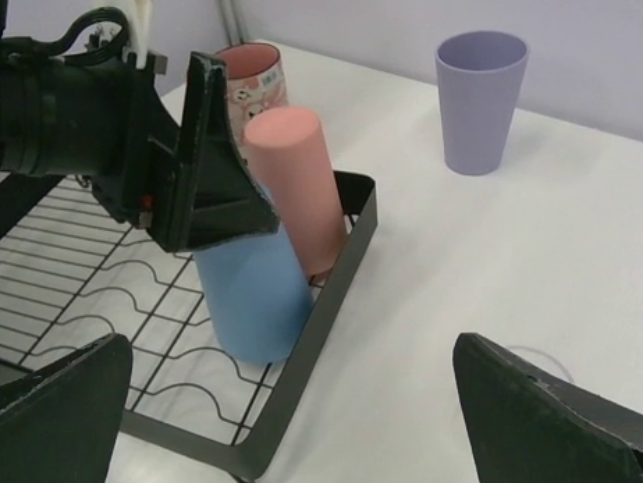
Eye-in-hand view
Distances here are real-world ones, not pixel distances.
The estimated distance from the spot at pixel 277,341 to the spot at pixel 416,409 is 11.8 cm.
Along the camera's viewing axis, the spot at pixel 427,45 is 72.7 cm out.
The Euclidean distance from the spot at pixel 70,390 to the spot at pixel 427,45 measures 70.8 cm.
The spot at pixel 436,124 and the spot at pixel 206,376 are 42.5 cm apart.
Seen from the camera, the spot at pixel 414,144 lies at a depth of 65.8 cm.
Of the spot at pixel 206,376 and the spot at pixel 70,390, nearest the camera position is the spot at pixel 70,390.
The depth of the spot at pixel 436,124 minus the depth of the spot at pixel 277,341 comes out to 26.9 cm.
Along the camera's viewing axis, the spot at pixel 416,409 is 41.0 cm out.
